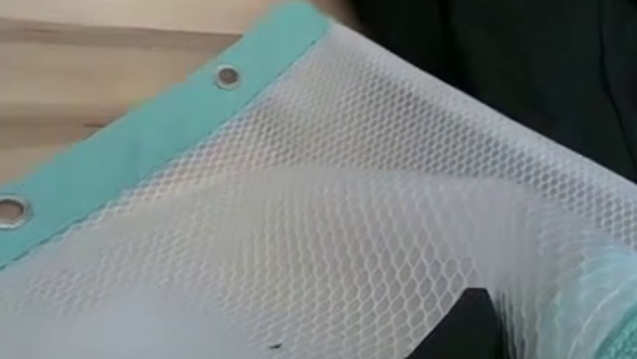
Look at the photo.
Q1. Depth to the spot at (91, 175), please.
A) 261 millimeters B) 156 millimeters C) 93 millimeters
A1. A) 261 millimeters

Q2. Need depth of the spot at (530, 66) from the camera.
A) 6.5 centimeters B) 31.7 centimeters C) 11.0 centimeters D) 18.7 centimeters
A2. B) 31.7 centimeters

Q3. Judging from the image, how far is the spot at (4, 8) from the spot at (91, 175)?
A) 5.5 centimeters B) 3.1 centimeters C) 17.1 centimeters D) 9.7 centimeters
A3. D) 9.7 centimeters

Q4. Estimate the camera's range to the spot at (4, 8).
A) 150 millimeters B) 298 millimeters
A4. B) 298 millimeters

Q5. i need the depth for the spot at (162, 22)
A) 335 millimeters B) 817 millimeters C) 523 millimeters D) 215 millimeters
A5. A) 335 millimeters

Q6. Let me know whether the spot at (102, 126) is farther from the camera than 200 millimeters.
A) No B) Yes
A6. B) Yes

